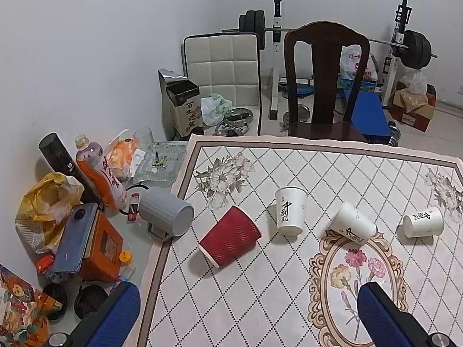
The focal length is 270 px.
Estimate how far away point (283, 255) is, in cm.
53.2
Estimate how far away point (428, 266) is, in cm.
48.3
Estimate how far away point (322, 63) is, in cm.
108.1
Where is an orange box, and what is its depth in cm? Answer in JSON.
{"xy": [99, 250], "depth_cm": 45.9}
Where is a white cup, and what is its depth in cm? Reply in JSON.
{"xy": [289, 210], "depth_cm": 52.8}
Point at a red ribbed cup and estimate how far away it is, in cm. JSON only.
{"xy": [230, 236], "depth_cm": 49.0}
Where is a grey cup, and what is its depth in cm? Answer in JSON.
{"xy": [167, 214], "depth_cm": 52.1}
